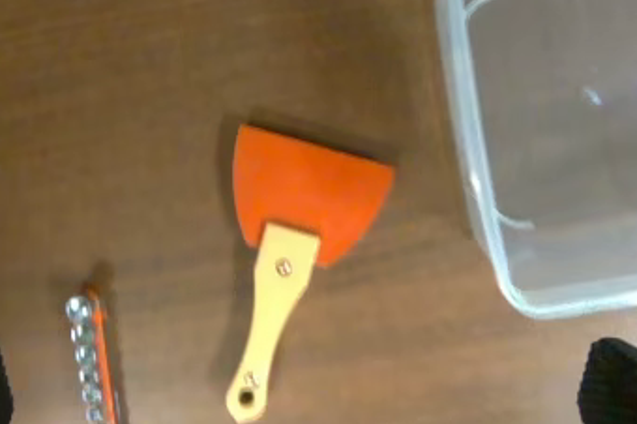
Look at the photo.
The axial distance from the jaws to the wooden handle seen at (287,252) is 24.0 centimetres.
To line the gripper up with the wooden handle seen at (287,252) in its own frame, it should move 0.8 centimetres left and 14.4 centimetres down.
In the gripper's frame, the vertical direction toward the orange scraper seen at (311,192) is down.
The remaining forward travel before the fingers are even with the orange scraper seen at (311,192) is 25.6 centimetres.
